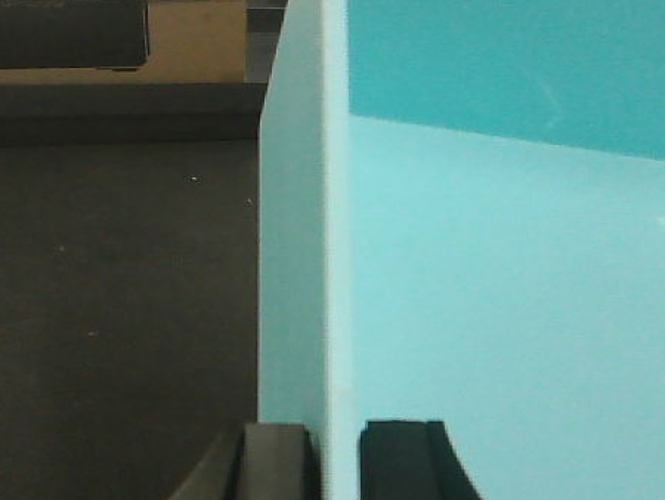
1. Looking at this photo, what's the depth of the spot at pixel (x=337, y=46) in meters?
0.124 m or so.
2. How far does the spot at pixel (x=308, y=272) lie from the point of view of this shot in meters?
It's 0.130 m away.
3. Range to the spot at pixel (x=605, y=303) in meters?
Roughly 0.240 m.
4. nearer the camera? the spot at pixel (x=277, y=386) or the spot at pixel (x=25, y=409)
The closer one is the spot at pixel (x=277, y=386).
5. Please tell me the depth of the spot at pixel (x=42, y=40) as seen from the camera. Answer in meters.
It's about 0.739 m away.
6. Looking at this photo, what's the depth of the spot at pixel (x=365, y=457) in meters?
I'd say 0.093 m.
